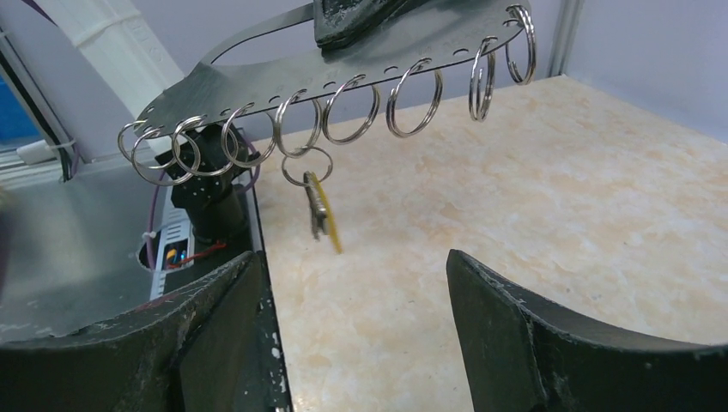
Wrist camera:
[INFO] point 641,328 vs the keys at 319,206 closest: point 641,328
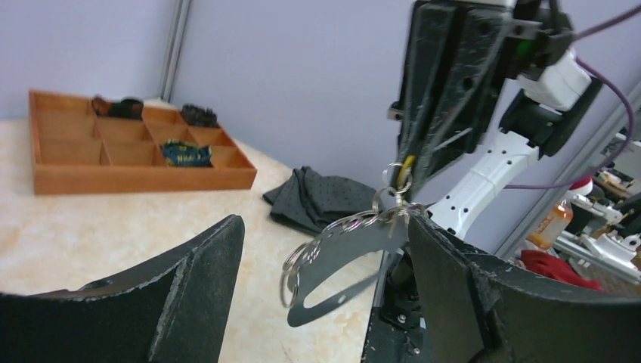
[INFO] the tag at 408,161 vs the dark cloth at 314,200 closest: tag
